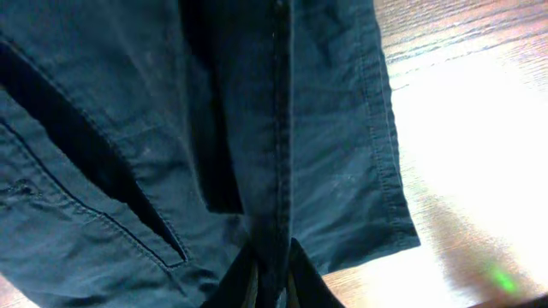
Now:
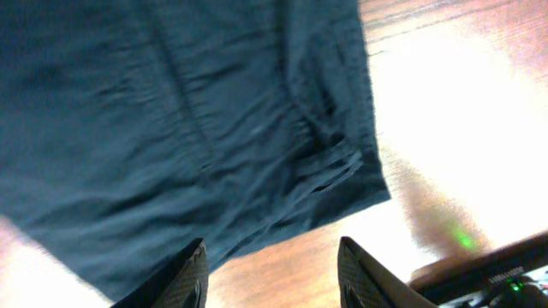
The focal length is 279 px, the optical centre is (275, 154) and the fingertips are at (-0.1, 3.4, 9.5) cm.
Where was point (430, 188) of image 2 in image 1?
[464, 227]
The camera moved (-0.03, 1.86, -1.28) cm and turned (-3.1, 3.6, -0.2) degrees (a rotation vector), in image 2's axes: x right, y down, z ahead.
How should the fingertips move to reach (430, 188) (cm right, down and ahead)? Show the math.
In image 1: (464, 227)
Lens distortion: small
Without the rotation = (464, 227) rotated by (3.1, -3.6, 0.2) degrees = (437, 209)
Parallax in y = 209 - 188 = 21 px
Pixels from centre = 209 - 154 = 55 px
Depth = (focal length * move down - pixels from centre * move ahead) / parallax = (279 * 1.86 - 55 * (-1.28)) / 21 = (518.94 - (-70.4)) / 21 = 589.34 / 21 = 28.1 cm
Right of the camera = (x - centre x) * depth / focal length = (430 - 275) * 28.1 / 279 = 15.6 cm
Down from the camera = (y - centre y) * depth / focal length = (188 - 154) * 28.1 / 279 = 3.4 cm
From the fingertips = (right, down, depth) - fingertips = (15.6, 3.4, 28.1) - (-0.1, 3.4, 9.5) = (15.7, 0.0, 18.6) cm
Between the fingers? no
